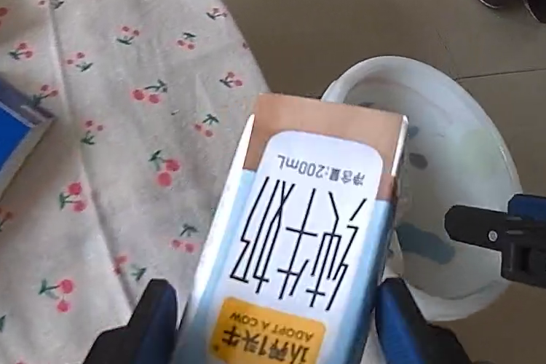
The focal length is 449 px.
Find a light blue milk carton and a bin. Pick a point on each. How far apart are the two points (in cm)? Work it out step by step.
Light blue milk carton: at (293, 287), depth ≈ 10.3 cm
Bin: at (439, 98), depth ≈ 33.7 cm
Offset across the image ≈ 15.5 cm
Depth offset = 33.7 - 10.3 = 23.4 cm
Total distance = √(offset across the image² + depth offset²) = √(15.5² + 23.4²) = 28.1 cm
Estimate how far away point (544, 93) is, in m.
0.949
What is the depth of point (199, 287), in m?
0.107
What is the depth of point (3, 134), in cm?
16.1
